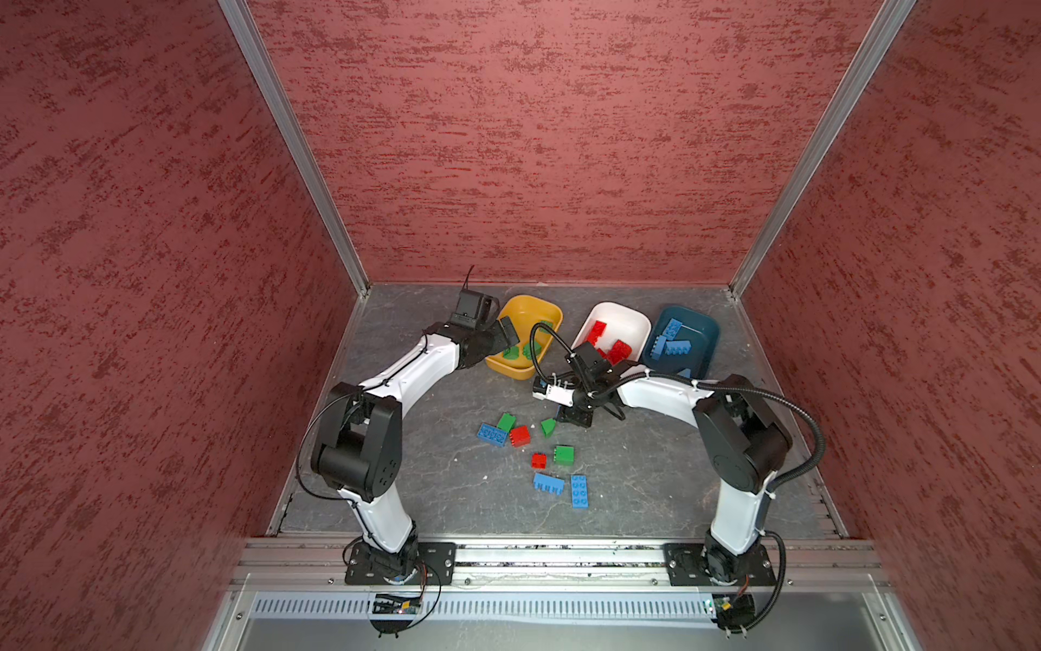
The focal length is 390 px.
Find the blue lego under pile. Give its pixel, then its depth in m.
(496, 437), 0.910 m
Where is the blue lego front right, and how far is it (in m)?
(673, 347), 1.051 m
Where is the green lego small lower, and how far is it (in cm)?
(548, 427), 91.6 cm
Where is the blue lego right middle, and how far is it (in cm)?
(674, 327), 111.1 cm
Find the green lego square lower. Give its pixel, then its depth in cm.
(563, 455), 87.7 cm
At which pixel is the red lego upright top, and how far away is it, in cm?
(619, 351), 105.0 cm
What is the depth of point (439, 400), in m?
0.993
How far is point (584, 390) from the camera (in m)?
0.810
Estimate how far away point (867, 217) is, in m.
0.787
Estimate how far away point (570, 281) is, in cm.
126.8
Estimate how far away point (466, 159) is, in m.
0.942
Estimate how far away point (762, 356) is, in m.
1.137
